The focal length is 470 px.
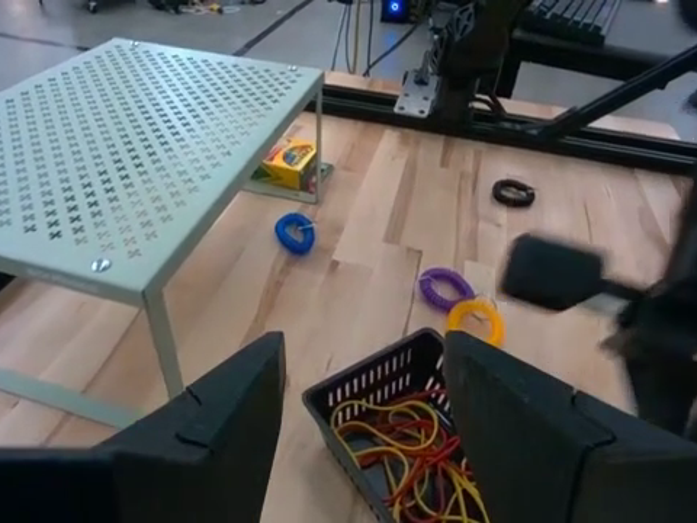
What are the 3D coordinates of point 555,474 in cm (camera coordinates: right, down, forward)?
(2.9, 3.0, 6.7)

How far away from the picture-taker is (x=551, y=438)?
0.067 m

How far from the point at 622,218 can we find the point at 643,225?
0.079 ft

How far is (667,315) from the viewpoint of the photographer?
0.656ft

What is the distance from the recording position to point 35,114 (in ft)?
1.127

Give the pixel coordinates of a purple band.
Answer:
[446,285]

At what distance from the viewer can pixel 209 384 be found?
74 mm

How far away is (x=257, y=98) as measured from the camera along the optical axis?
398 mm

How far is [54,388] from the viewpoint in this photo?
1.116 ft

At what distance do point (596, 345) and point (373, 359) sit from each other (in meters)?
0.226

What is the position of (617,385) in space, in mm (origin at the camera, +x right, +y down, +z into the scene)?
(220, 102, 393)

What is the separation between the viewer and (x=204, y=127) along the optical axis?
1.157ft

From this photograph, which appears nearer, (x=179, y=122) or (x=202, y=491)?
(x=202, y=491)

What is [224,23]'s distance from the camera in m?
3.805

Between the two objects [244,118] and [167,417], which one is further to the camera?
[244,118]

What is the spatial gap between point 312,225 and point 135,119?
0.209m

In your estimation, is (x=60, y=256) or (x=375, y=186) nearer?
(x=60, y=256)

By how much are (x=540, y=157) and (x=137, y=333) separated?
57.9cm

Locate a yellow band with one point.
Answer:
[475, 318]
